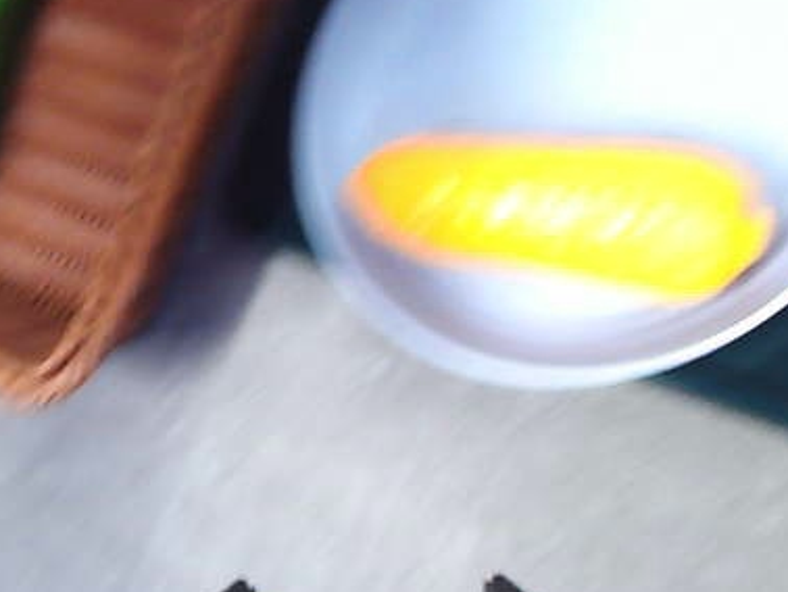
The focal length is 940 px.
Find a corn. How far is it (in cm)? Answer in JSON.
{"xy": [668, 219], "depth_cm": 28.1}
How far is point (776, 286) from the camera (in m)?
0.28
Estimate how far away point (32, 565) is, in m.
0.41
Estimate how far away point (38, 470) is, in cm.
41.3
